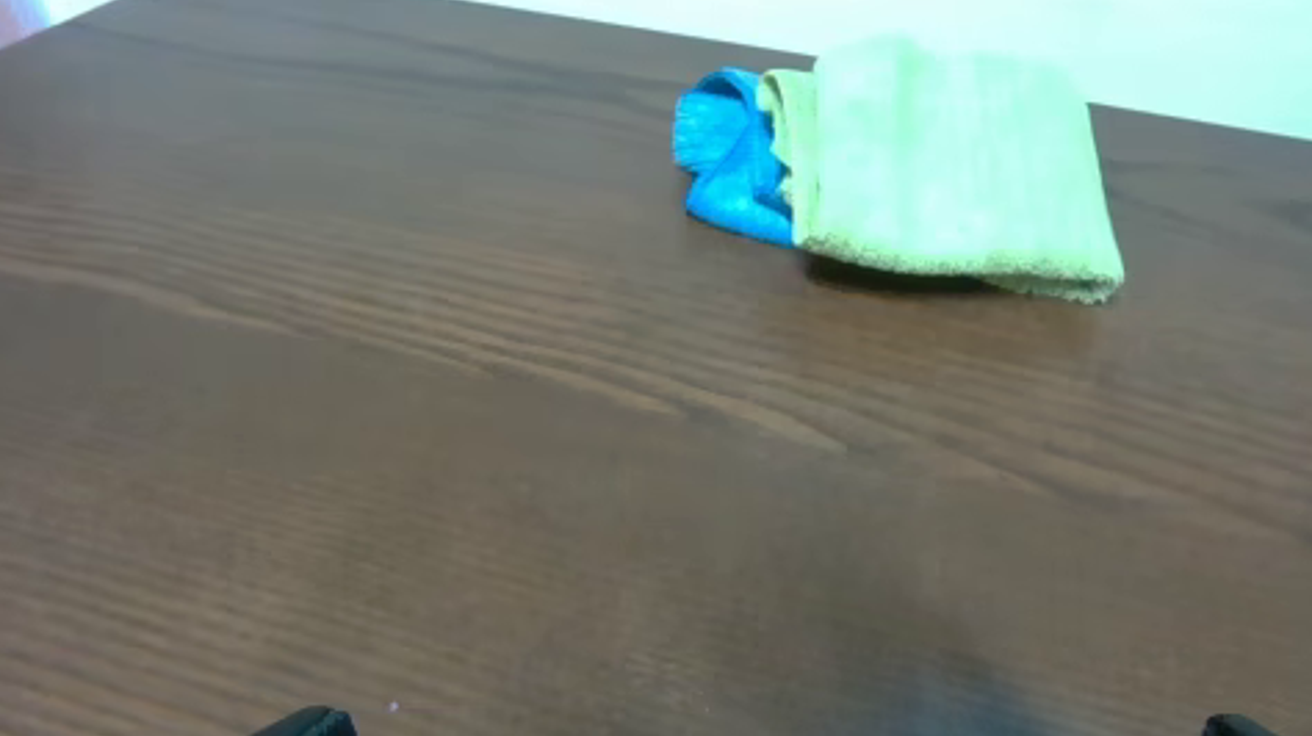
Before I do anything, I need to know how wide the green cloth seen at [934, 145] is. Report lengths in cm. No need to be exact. 14
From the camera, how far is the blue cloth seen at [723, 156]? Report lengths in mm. 425
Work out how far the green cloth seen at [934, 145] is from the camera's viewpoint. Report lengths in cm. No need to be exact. 38
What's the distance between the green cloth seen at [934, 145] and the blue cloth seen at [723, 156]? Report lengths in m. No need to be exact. 0.10
